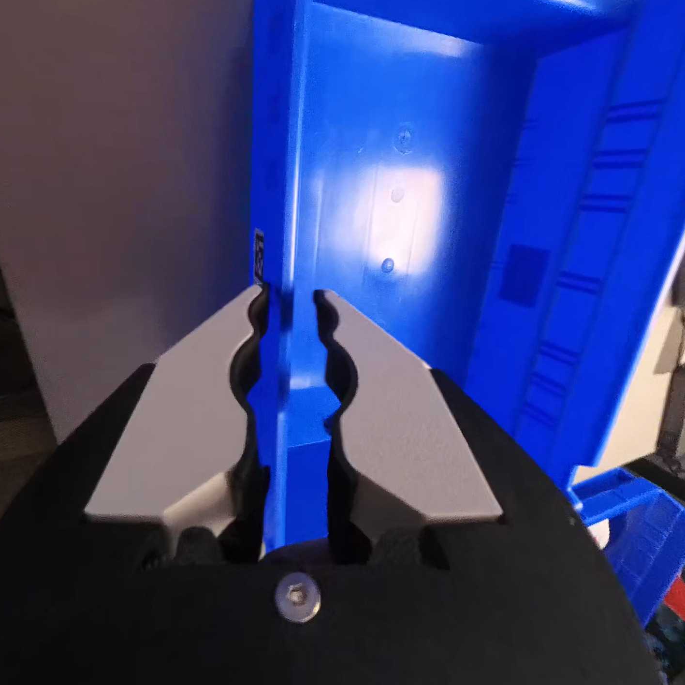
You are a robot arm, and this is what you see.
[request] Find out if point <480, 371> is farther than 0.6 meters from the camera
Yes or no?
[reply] No
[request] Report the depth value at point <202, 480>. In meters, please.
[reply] 0.07
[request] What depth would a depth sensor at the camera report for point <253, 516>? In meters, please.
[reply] 0.20
